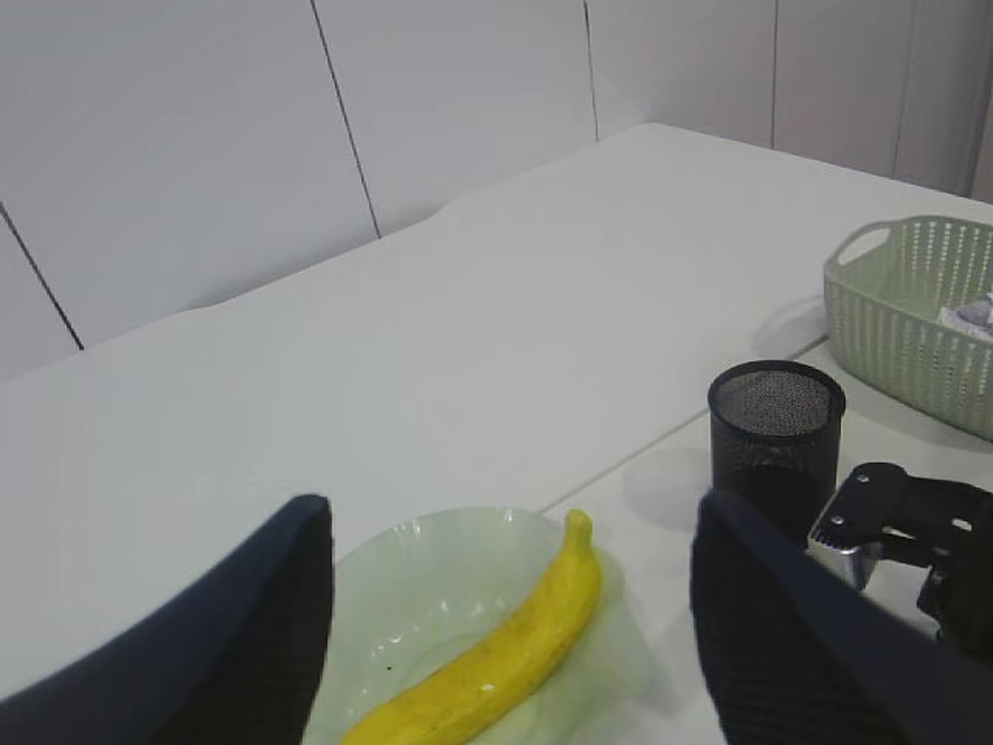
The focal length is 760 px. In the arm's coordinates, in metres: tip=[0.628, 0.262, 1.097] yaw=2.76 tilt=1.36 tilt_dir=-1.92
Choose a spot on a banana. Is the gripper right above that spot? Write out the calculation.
Banana: pixel (460, 699)
Spot straight below the gripper: below the picture
Gap right in the picture ~ -0.074 m
Gap up in the picture ~ 0.169 m
Picture right, in the arm's axes = (cos(yaw), sin(yaw)) = (cos(2.76), sin(2.76)) = (-0.928, 0.372)
Picture up, in the arm's axes = (-sin(yaw), cos(yaw)) = (-0.372, -0.928)
Move = gap right * picture right + gap up * picture up = -0.074 * (-0.928, 0.372) + 0.169 * (-0.372, -0.928) = (0.006, -0.184) m
Goal = tip + move = (0.628, 0.262) + (0.006, -0.184) = (0.634, 0.078) m
Distance to move = sqrt(0.006**2 + (-0.184)**2) = 0.184 m
Lined up (within 0.02 m)? 0.184 >= 0.02, so no
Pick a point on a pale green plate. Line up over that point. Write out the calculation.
Pale green plate: pixel (425, 589)
Spot straight below the gripper: below the picture
Gap right in the picture ~ -0.104 m
Gap up in the picture ~ 0.256 m
Picture right, in the arm's axes = (cos(yaw), sin(yaw)) = (cos(2.76), sin(2.76)) = (-0.928, 0.372)
Picture up, in the arm's axes = (-sin(yaw), cos(yaw)) = (-0.372, -0.928)
Move = gap right * picture right + gap up * picture up = -0.104 * (-0.928, 0.372) + 0.256 * (-0.372, -0.928) = (0.001, -0.276) m
Goal = tip + move = (0.628, 0.262) + (0.001, -0.276) = (0.629, -0.014) m
Distance to move = sqrt(0.001**2 + (-0.276)**2) = 0.276 m
Lined up to begin with (within 0.02 m)? 0.276 >= 0.02, so no
